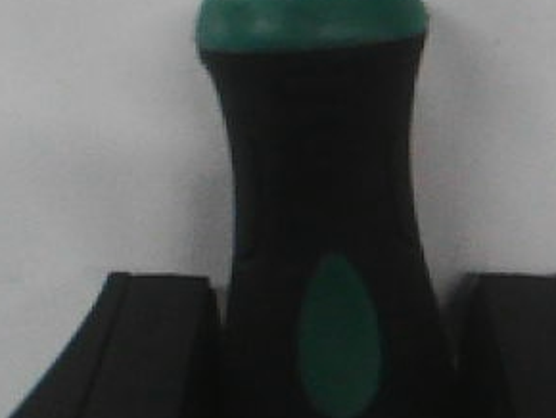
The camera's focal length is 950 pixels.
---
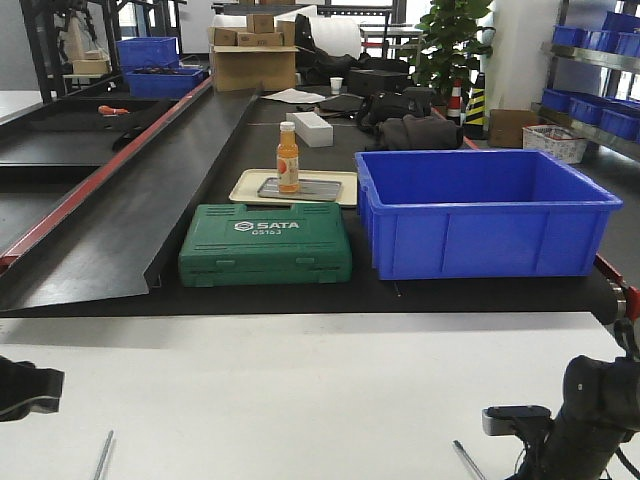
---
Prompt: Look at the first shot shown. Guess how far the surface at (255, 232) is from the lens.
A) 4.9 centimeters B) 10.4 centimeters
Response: B)

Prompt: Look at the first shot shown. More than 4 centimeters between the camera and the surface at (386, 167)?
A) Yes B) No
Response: A)

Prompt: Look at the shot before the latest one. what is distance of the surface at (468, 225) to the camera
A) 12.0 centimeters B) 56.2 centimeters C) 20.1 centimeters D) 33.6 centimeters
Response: A)

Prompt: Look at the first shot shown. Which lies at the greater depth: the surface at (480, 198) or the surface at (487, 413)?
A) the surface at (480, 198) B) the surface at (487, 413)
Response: A)

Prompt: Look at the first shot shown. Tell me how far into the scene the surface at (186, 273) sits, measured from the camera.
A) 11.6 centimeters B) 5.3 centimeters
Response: A)

